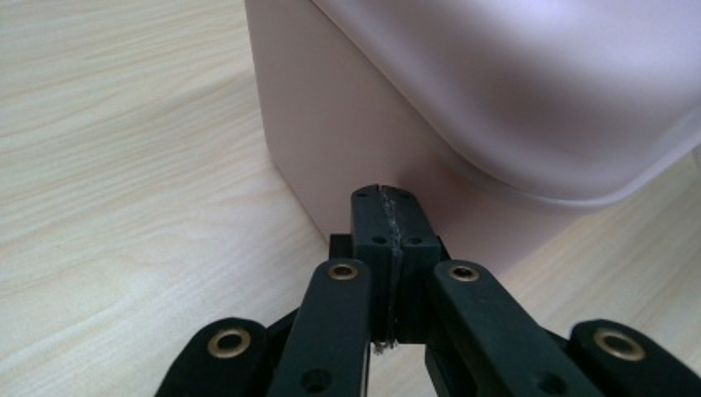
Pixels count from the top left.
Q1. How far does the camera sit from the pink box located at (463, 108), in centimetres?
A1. 7.1 centimetres

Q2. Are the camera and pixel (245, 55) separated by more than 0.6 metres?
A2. Nope

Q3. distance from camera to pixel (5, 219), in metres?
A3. 0.188 metres

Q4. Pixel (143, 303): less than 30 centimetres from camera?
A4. Yep

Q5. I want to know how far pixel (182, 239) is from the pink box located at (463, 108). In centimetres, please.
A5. 16.9 centimetres

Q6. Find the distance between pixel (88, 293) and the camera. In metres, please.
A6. 0.171 metres

